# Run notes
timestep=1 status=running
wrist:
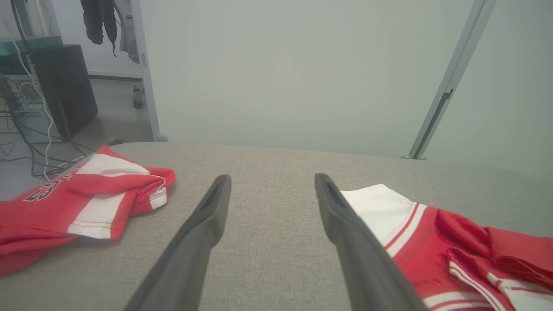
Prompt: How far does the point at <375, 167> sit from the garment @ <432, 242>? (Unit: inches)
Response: 8.0 inches

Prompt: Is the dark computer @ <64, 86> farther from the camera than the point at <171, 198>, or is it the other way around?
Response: the dark computer @ <64, 86>

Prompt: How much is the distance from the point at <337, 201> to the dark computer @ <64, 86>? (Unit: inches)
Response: 66.0 inches

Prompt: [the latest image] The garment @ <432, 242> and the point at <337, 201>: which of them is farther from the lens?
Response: the garment @ <432, 242>

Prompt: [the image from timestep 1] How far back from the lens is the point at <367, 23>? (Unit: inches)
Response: 24.2 inches

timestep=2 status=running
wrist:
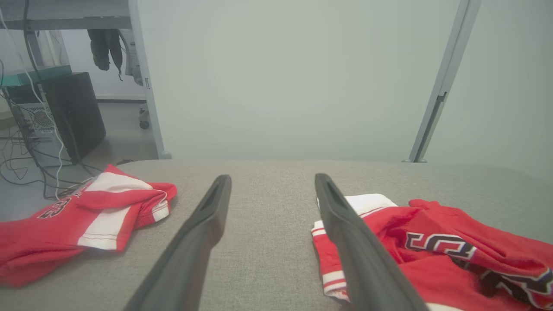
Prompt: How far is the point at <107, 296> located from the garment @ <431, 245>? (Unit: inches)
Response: 13.1 inches

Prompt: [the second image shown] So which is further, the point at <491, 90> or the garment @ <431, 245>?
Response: the point at <491, 90>

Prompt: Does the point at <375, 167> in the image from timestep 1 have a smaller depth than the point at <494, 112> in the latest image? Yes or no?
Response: yes

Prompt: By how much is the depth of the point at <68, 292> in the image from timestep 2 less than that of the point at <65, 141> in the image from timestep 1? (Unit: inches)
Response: 37.1 inches

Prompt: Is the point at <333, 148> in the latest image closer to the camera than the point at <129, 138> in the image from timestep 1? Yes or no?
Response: yes

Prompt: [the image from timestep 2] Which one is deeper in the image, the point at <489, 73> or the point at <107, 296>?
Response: the point at <489, 73>

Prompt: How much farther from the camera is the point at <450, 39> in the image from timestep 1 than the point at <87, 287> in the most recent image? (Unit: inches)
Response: 16.7 inches

